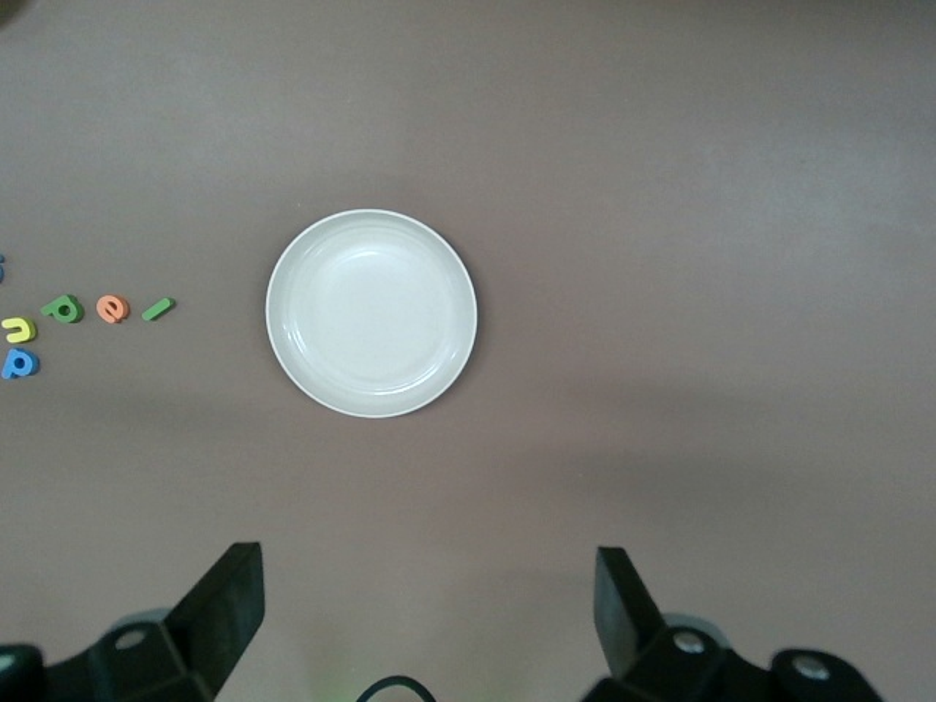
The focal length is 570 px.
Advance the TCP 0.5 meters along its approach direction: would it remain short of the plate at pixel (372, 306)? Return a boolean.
False
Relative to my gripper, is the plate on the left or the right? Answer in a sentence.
The plate is positioned to the gripper's left.
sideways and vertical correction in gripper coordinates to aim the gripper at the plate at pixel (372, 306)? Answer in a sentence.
It's 0.082 meters to the left and 0.060 meters up in the gripper's frame.
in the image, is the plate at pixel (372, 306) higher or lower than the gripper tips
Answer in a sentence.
In the image, the plate at pixel (372, 306) appears higher than the gripper tips.
